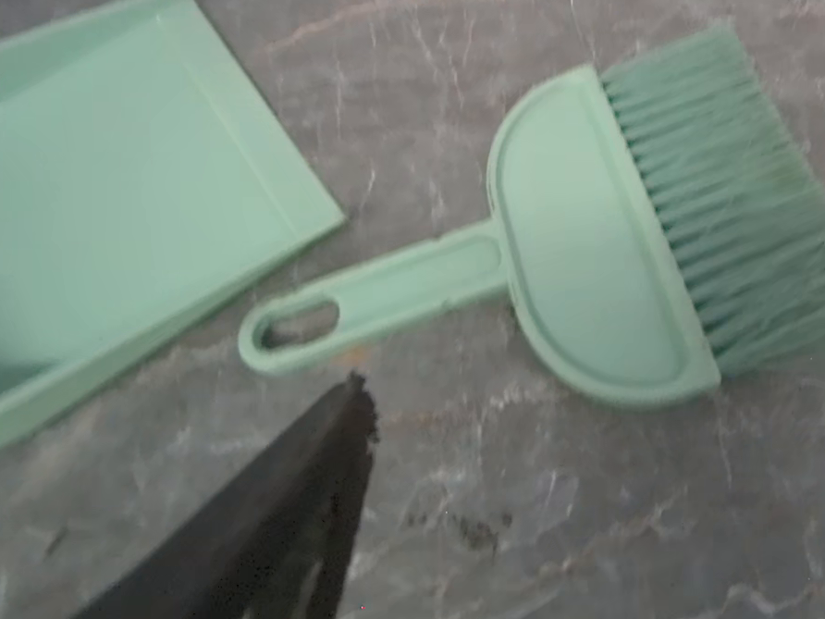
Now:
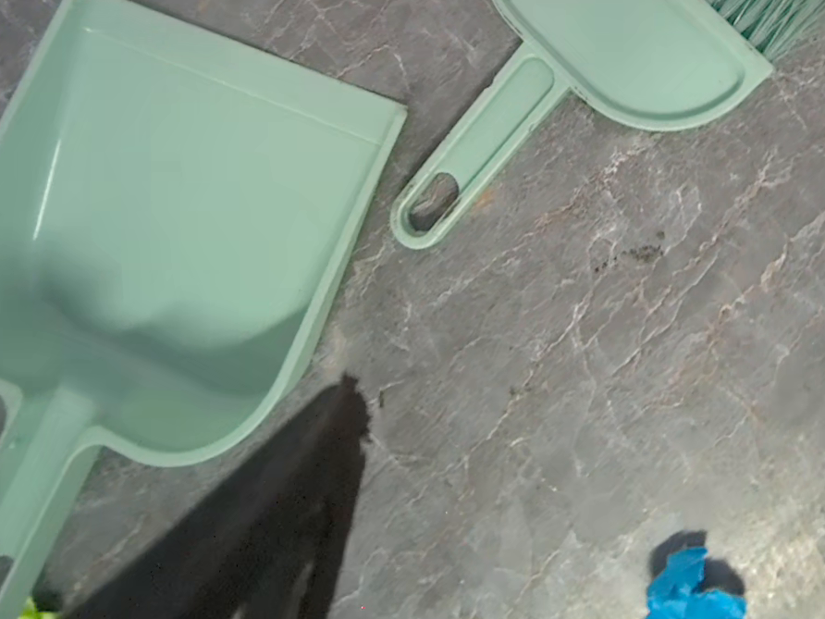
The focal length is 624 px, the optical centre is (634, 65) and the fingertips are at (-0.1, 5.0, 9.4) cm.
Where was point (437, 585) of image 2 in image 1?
out of view
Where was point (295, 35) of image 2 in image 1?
[304, 112]
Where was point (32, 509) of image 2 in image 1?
out of view
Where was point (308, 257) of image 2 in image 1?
[129, 311]
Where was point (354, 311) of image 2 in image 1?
[129, 402]
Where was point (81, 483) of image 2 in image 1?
out of view
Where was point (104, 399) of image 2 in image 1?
out of view
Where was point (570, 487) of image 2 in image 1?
out of view
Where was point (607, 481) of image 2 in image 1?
out of view
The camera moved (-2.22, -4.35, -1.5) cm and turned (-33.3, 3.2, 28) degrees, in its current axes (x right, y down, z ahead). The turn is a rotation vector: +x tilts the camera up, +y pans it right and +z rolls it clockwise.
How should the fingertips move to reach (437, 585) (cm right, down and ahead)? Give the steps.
In image 1: out of view, so can't triangulate
Depth ≈ 21.9 cm
Right of the camera ≈ -7.0 cm
Down from the camera ≈ 17.1 cm
Offset = (right, down, depth) - fingertips = (-7.0, 17.1, 21.9) - (-0.1, 5.0, 9.4) = (-6.9, 12.1, 12.5) cm
Between the fingers? no
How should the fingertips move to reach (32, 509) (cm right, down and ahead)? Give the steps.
In image 1: out of view, so can't triangulate
Depth ≈ 21.3 cm
Right of the camera ≈ -20.6 cm
Down from the camera ≈ 14.2 cm
Offset = (right, down, depth) - fingertips = (-20.6, 14.2, 21.3) - (-0.1, 5.0, 9.4) = (-20.5, 9.2, 11.9) cm
Between the fingers? no
